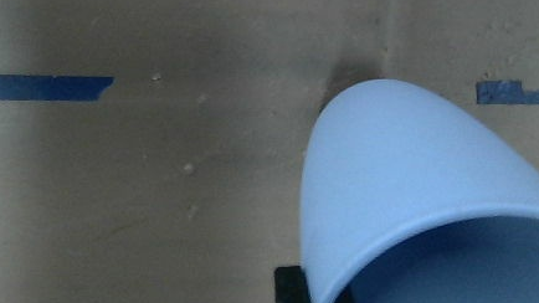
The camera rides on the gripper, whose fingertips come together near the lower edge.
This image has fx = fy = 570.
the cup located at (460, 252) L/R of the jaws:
right
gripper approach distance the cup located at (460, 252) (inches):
1.4
